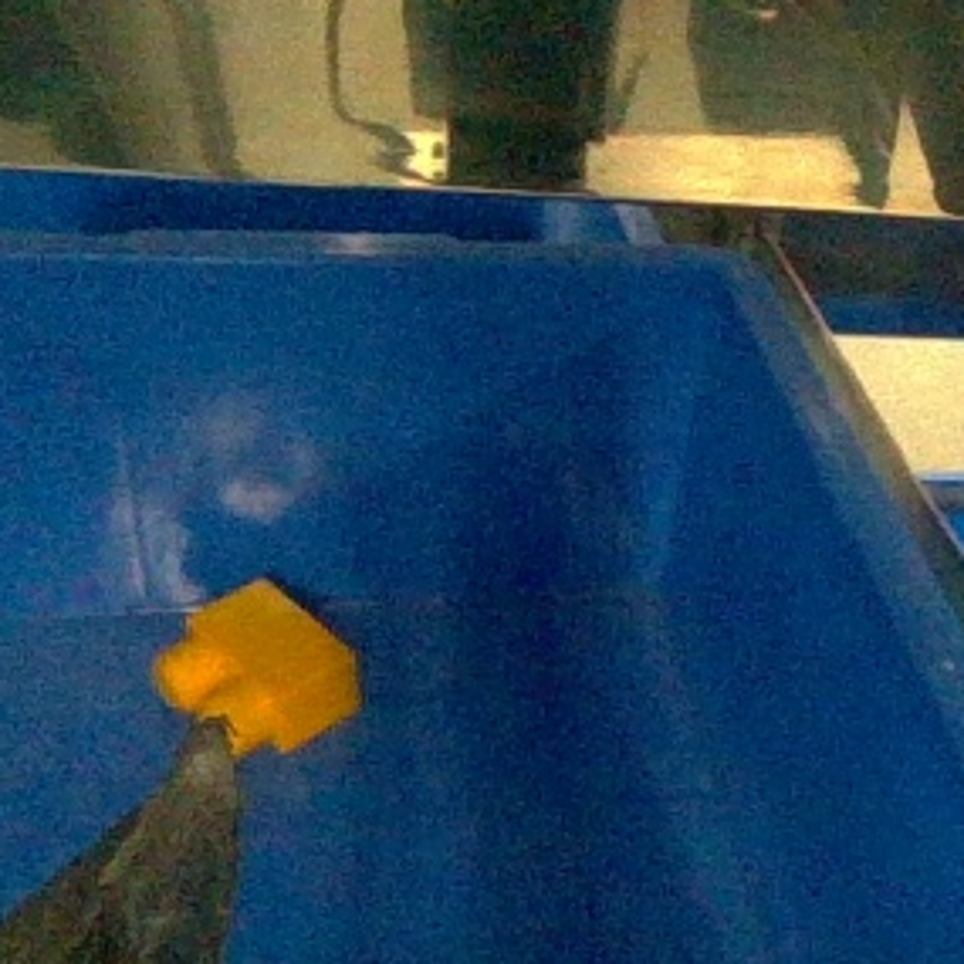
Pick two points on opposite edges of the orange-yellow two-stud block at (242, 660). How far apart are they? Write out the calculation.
Physical size ≈ 7.0 cm
Edges: (187, 618), (326, 725)
Size in pixels = sqrt((326 - 187)^2 + (725 - 618)^2) = 175 px
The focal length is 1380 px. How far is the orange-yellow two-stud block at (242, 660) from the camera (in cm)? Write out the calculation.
Distance from the camera = focal length * physical size / size in pixels = 1380 * 7.0 / 175 = 55.2 cm
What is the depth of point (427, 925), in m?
0.49
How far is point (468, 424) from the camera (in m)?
0.56
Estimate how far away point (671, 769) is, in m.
0.55
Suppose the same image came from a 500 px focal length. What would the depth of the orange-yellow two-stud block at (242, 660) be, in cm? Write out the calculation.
Distance from the camera = focal length * physical size / size in pixels = 500 * 7.0 / 175 = 20.0 cm
